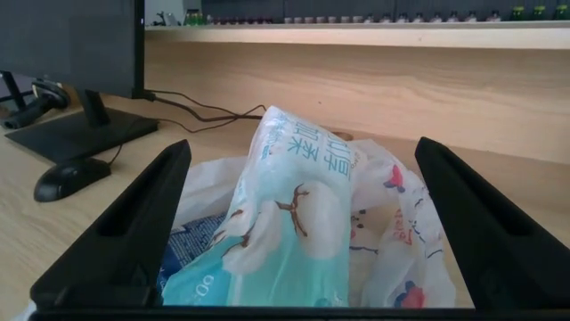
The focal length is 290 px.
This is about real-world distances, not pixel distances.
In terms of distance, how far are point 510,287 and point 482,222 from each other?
1.7cm

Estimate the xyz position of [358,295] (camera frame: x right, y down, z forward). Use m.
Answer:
(0.059, 0.104, 0.222)

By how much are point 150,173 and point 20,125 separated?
73.5 cm

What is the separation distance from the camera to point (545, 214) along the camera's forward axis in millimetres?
345

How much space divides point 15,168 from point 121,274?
56.9cm

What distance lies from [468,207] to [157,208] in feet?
0.313

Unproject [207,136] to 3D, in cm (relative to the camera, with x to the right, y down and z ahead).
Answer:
(-14.9, -4.8, 56.9)

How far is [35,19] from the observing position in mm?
452

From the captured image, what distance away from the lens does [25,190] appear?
417 millimetres

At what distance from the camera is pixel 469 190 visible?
0.301 feet

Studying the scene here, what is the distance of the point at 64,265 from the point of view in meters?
0.067

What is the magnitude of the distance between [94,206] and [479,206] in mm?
433

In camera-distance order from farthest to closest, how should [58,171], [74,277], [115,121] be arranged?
1. [115,121]
2. [58,171]
3. [74,277]

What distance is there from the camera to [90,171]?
0.432 metres

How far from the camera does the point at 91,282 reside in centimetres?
6.3

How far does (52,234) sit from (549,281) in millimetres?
427

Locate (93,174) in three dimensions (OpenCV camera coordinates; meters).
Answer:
(-0.286, 0.019, 0.433)

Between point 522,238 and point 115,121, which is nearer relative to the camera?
point 522,238

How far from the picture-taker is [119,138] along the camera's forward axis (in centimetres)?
53.7

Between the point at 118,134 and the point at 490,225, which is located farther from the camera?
the point at 118,134

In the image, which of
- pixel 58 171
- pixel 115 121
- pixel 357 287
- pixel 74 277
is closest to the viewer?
pixel 74 277

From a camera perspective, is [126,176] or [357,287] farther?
[126,176]

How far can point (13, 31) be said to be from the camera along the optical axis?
1.601 ft
